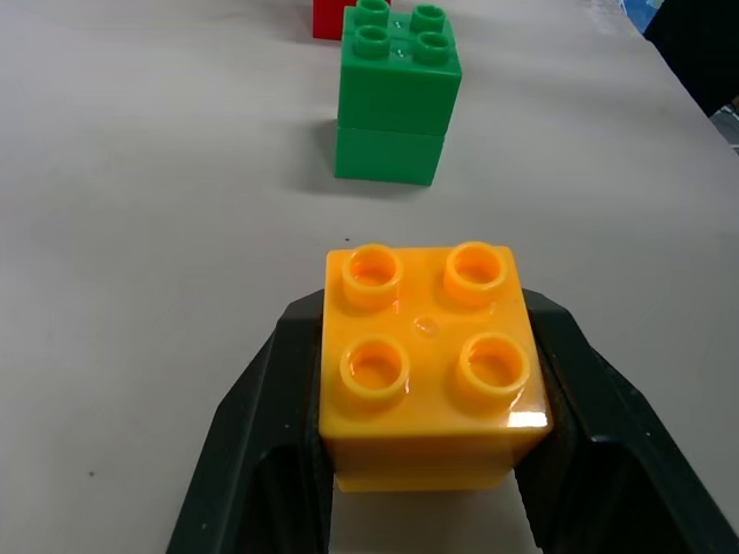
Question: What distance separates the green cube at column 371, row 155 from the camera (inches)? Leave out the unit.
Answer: 5.2

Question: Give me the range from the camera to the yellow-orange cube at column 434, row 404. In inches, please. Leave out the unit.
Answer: 2.5

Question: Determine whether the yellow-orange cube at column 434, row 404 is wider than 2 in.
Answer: No

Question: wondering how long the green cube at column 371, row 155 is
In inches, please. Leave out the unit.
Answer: 1.2

